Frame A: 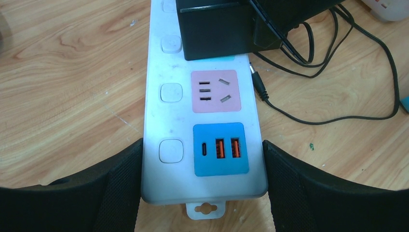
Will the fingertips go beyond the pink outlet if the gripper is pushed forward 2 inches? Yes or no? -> yes
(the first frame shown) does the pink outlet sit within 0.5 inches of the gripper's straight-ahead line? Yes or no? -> no
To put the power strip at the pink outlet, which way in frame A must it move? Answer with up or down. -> up
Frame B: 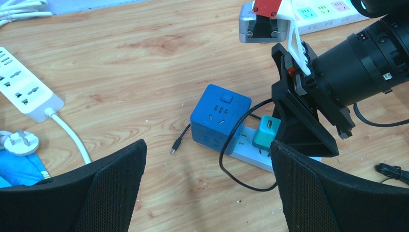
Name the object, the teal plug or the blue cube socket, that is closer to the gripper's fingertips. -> the blue cube socket
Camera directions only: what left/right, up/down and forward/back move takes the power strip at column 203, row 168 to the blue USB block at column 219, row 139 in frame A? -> right 0.4 inches, then up 0.7 inches, then forward 0.3 inches
